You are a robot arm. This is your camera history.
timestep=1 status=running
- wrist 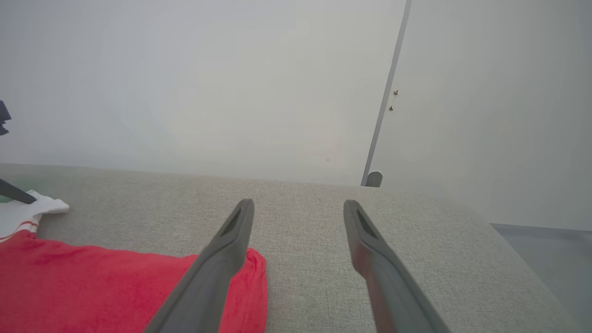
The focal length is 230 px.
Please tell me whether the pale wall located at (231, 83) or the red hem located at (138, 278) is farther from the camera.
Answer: The pale wall
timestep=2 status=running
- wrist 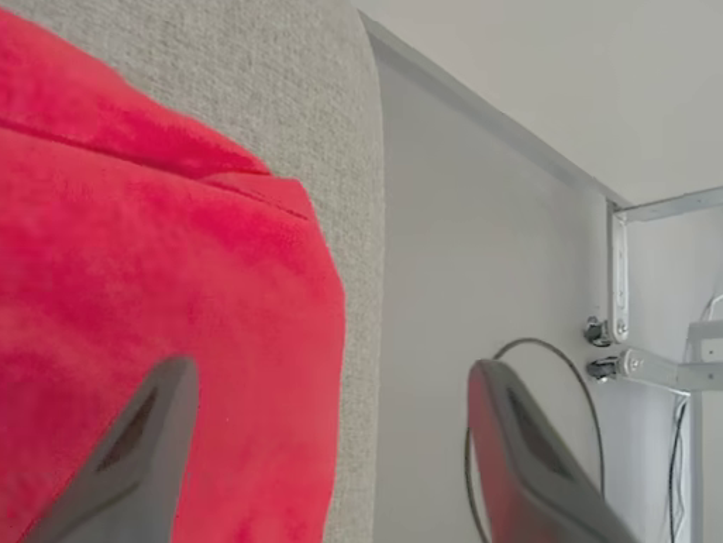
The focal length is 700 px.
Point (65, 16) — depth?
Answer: About 18.9 centimetres
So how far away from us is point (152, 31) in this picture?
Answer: About 21.4 centimetres
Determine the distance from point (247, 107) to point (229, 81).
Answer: About 1.1 centimetres
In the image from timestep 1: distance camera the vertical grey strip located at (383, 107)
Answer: About 52.2 centimetres
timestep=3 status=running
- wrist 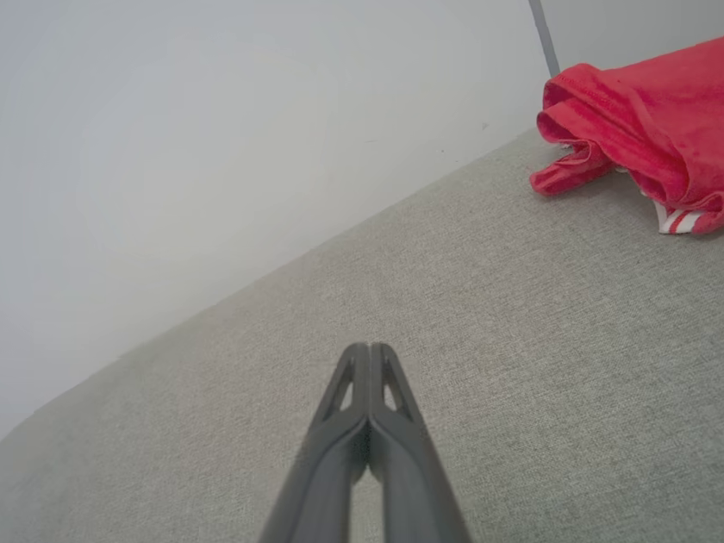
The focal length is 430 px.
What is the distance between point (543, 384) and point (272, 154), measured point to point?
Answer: About 51.1 centimetres
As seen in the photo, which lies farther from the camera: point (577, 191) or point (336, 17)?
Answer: Point (336, 17)
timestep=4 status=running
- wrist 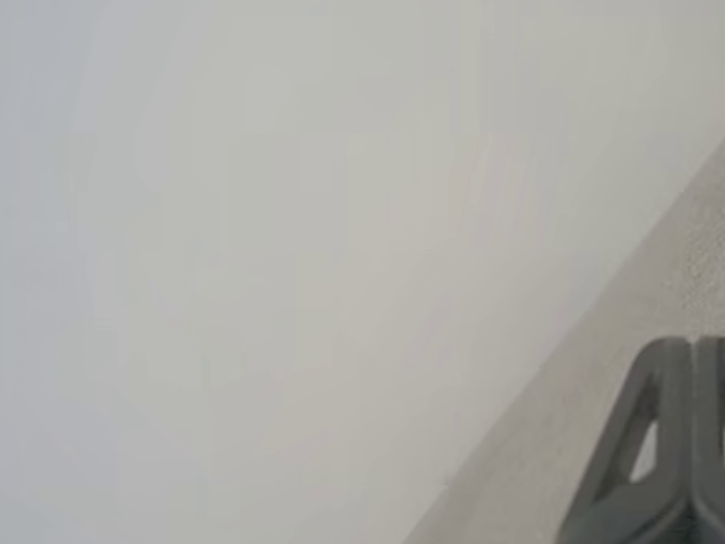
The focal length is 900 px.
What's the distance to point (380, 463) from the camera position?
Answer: About 83.0 centimetres
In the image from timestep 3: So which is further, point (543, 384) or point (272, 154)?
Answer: Point (272, 154)
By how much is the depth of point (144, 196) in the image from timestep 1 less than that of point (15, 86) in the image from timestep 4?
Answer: 30.7 centimetres
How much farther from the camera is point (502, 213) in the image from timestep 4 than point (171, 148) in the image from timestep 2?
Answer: 45.7 centimetres
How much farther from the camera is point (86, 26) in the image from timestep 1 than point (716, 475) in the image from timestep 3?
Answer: 30.1 centimetres
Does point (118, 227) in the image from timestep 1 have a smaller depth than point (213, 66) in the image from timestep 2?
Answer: No
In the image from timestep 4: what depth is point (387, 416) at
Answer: About 79.4 centimetres
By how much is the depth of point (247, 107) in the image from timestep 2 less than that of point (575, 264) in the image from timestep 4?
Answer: 45.0 centimetres
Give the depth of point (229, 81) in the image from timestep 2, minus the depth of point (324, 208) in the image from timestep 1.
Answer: -9.9 centimetres
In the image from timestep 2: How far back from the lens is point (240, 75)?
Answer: About 24.0 centimetres
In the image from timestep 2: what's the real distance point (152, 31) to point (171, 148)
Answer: About 3.8 centimetres
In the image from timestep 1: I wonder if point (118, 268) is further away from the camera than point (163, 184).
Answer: No
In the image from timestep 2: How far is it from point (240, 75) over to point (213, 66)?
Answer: About 1.2 centimetres
